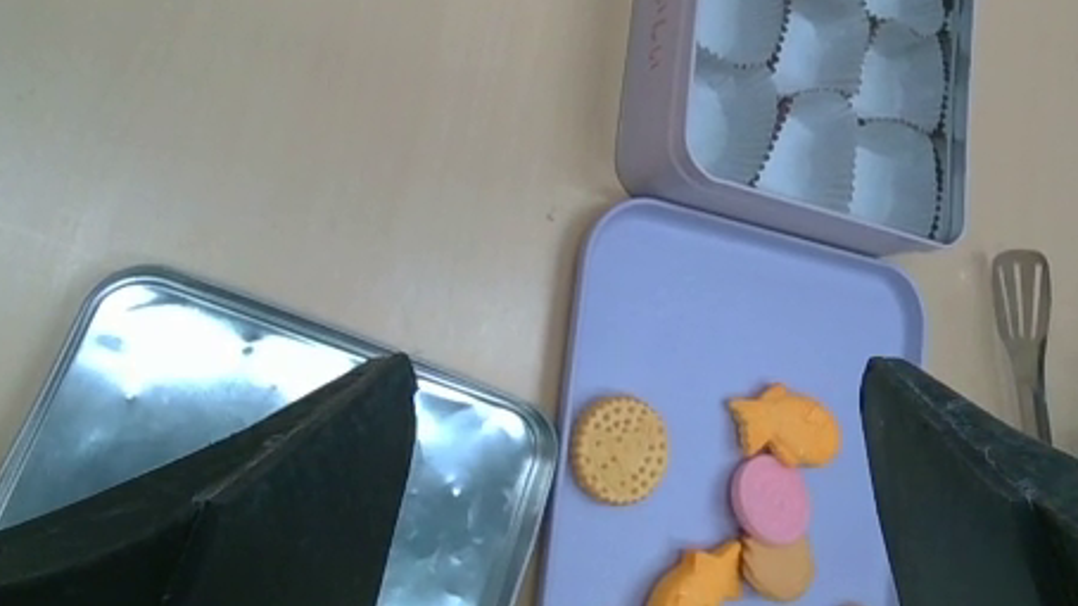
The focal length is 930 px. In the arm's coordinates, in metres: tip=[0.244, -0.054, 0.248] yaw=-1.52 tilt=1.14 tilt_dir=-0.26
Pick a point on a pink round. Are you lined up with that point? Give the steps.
Pink round: pixel (770, 497)
Where the gripper would land, going straight down: (301, 398)
Offset right in the picture ≈ 0.219 m
Offset up in the picture ≈ -0.048 m
Picture right, in the arm's axes = (cos(yaw), sin(yaw)) = (cos(-1.52), sin(-1.52)) = (0.051, -0.999)
Picture up, in the arm's axes = (-sin(yaw), cos(yaw)) = (0.999, 0.051)
Move = offset right × picture right + offset up × picture up = 0.219 × (0.051, -0.999) + (-0.048) × (0.999, 0.051) = (-0.037, -0.221) m
Goal = tip + move = (0.244, -0.054) + (-0.037, -0.221) = (0.207, -0.275) m
Length of the move = √((-0.037)² + (-0.221)²) = 0.224 m
Lined up (within 0.02 m)? 0.224 ≥ 0.02, so no
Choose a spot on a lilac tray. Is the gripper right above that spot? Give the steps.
Lilac tray: pixel (701, 307)
Where the gripper would land, going straight down: (301, 398)
Offset right in the picture ≈ 0.188 m
Offset up in the picture ≈ 0.046 m
Picture right, in the arm's axes = (cos(yaw), sin(yaw)) = (cos(-1.52), sin(-1.52)) = (0.051, -0.999)
Picture up, in the arm's axes = (-sin(yaw), cos(yaw)) = (0.999, 0.051)
Move = offset right × picture right + offset up × picture up = 0.188 × (0.051, -0.999) + 0.046 × (0.999, 0.051) = (0.056, -0.185) m
Goal = tip + move = (0.244, -0.054) + (0.056, -0.185) = (0.300, -0.239) m
Length of the move = √(0.056² + (-0.185)²) = 0.193 m
Lined up (within 0.02 m)? 0.193 ≥ 0.02, so no
